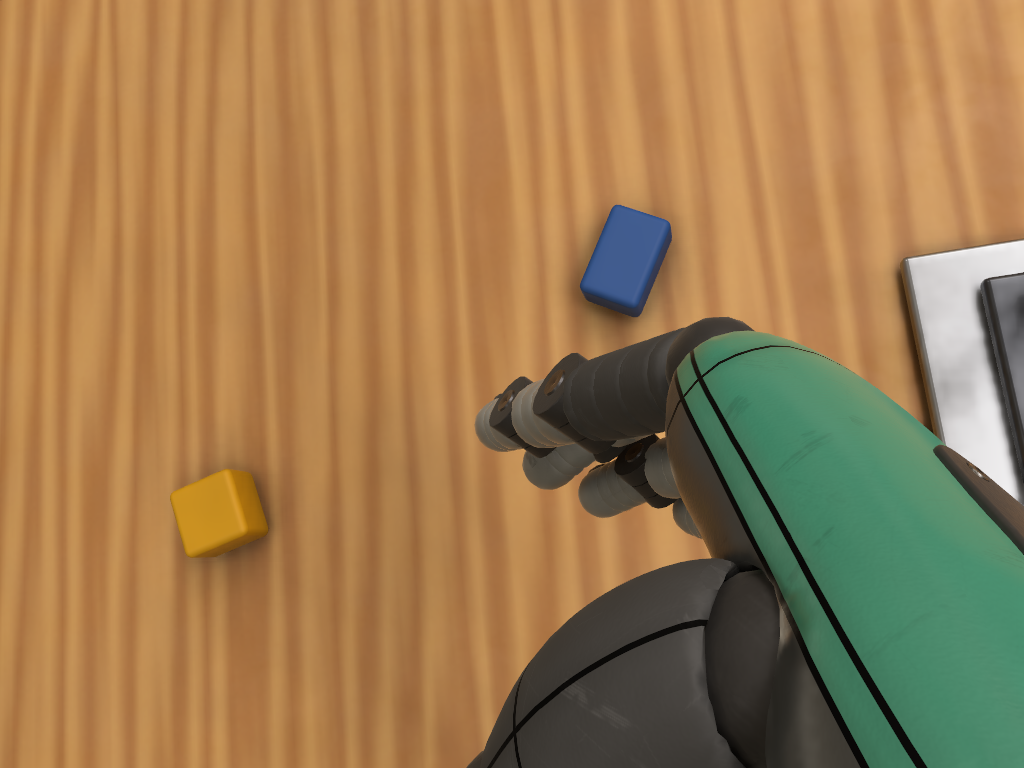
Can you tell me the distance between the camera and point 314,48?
1.852 ft

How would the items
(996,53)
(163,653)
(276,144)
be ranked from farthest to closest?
(276,144)
(163,653)
(996,53)

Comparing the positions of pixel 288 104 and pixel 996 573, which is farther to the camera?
pixel 288 104

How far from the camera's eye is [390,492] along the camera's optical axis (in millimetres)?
502

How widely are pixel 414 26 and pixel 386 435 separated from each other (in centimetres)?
25.7

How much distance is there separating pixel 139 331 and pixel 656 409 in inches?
18.96

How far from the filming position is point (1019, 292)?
429 mm

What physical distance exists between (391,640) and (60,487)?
0.236 m

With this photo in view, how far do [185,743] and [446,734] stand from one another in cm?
15.5

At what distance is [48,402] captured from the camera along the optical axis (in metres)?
0.561

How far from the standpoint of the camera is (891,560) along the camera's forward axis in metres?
0.086

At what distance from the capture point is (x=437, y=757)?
1.543ft

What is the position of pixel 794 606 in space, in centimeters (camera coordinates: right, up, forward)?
(2.9, -2.3, 9.0)

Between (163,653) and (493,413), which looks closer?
(493,413)

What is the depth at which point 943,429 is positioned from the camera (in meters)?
0.435

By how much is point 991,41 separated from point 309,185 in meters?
0.394

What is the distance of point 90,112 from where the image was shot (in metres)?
0.594

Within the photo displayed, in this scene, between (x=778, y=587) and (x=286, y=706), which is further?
(x=286, y=706)

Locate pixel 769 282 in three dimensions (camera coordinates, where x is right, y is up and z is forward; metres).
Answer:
(0.139, 0.055, 0.476)

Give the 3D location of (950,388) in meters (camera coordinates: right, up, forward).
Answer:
(0.217, -0.002, 0.438)

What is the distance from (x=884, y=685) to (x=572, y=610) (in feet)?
1.319

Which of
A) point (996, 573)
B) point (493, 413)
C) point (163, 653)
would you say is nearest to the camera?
point (996, 573)

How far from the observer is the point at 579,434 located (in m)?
0.182
